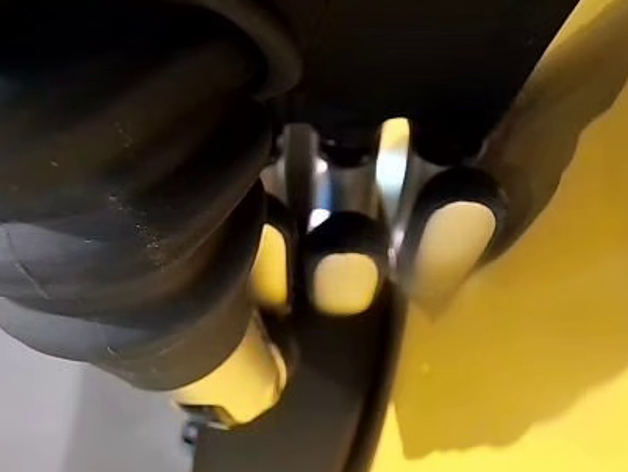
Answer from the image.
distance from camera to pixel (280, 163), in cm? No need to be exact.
Seen from the camera, pixel (280, 163) lies at a depth of 12 centimetres.
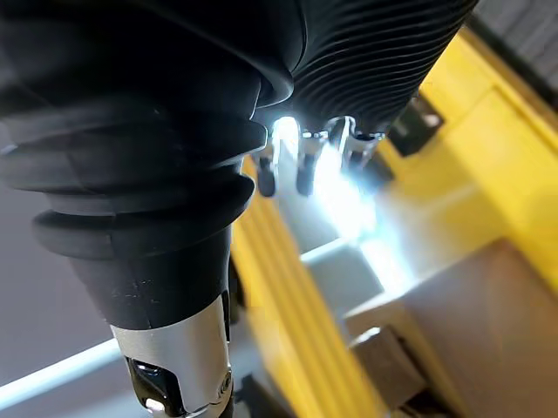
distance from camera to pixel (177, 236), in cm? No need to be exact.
Seen from the camera, pixel (177, 236) lies at a depth of 6 centimetres.
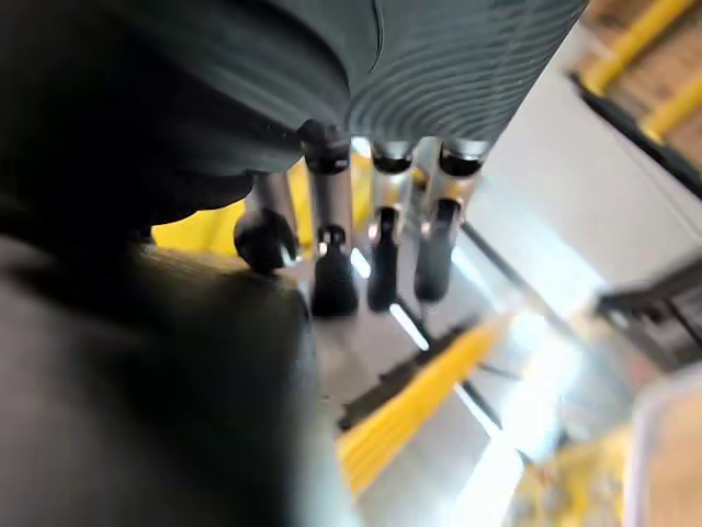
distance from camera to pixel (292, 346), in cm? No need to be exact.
Seen from the camera, pixel (292, 346) lies at a depth of 7 centimetres.
